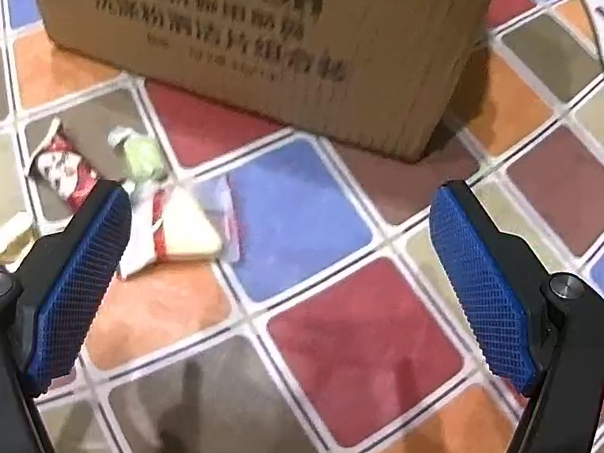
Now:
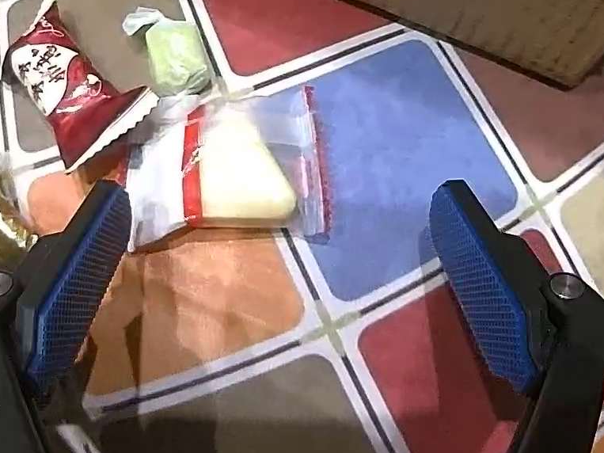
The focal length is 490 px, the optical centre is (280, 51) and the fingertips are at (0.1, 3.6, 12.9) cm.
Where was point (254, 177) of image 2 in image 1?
[196, 228]
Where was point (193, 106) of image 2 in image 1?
[156, 189]
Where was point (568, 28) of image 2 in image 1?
[396, 126]
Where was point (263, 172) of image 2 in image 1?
[202, 225]
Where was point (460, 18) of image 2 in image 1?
[326, 123]
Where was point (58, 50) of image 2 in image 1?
[69, 155]
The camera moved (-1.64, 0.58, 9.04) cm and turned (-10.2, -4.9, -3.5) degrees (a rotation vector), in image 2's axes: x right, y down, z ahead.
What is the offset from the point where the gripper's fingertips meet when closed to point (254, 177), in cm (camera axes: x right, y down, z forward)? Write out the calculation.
Same point in image 1: (196, 228)
Lens distortion: too large to triangulate
Depth ≈ 12.8 cm
Right of the camera = (x - centre x) * depth / focal length = (254 - 280) * 12.8 / 490 = -0.7 cm
Down from the camera = (y - centre y) * depth / focal length = (177 - 51) * 12.8 / 490 = 3.3 cm
Offset = (right, down, depth) - fingertips = (-0.7, 3.3, 12.8) - (0.1, 3.6, 12.9) = (-0.8, -0.3, -0.1) cm
Between the fingers? yes
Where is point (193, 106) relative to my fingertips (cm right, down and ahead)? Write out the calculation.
Same point in image 1: (156, 189)
Lens distortion: too large to triangulate
Depth ≈ 14.4 cm
Right of the camera = (x - centre x) * depth / focal length = (193 - 280) * 14.4 / 490 = -2.6 cm
Down from the camera = (y - centre y) * depth / focal length = (106 - 51) * 14.4 / 490 = 1.6 cm
Offset = (right, down, depth) - fingertips = (-2.6, 1.6, 14.4) - (0.1, 3.6, 12.9) = (-2.7, -2.0, 1.5) cm
Between the fingers? no
